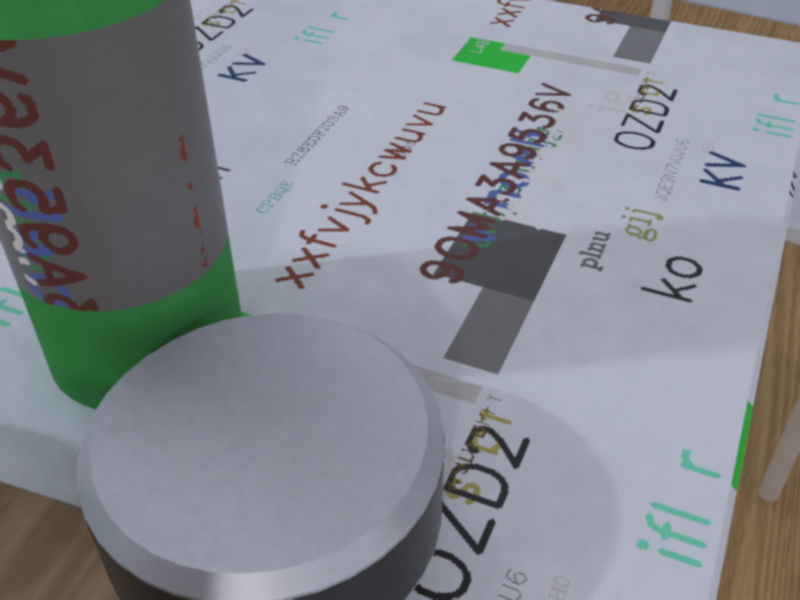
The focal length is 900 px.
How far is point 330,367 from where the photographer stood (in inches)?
8.74

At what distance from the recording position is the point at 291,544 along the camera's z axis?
0.184 metres

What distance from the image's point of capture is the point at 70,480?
0.242 meters

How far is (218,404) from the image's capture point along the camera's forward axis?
0.699 ft

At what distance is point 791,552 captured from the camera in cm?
121.6

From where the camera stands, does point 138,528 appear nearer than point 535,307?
Yes

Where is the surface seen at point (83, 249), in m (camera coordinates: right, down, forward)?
(-0.077, -0.012, 0.220)

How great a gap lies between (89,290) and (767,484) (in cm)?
122.2

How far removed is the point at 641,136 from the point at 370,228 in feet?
0.417

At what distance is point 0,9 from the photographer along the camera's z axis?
0.180 m

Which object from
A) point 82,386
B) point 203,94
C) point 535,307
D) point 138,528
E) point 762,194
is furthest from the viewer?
point 762,194

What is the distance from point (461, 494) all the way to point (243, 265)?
119 mm

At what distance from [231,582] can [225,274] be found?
0.335ft

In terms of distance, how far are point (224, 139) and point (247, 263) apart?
8.3 centimetres

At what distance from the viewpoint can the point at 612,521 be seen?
232 millimetres

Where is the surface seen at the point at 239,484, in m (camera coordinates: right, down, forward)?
(-0.035, 0.040, 0.196)

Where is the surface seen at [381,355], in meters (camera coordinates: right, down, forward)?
(-0.005, 0.014, 0.225)

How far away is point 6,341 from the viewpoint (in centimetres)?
28.3

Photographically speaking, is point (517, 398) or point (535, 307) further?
point (535, 307)

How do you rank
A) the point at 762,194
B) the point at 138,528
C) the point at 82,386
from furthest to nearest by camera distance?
the point at 762,194 > the point at 82,386 > the point at 138,528

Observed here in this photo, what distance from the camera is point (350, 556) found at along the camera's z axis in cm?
18.4

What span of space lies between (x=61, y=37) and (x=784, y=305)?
5.225 ft

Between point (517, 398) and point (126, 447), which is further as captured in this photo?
point (517, 398)
